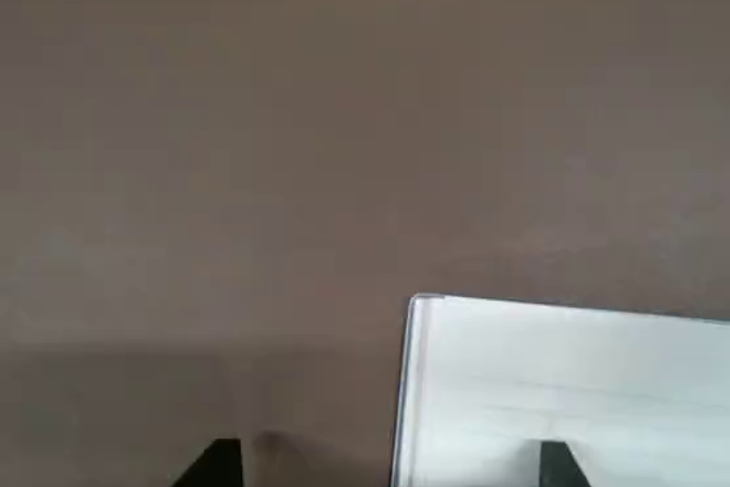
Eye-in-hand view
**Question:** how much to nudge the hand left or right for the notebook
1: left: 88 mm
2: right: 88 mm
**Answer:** 2

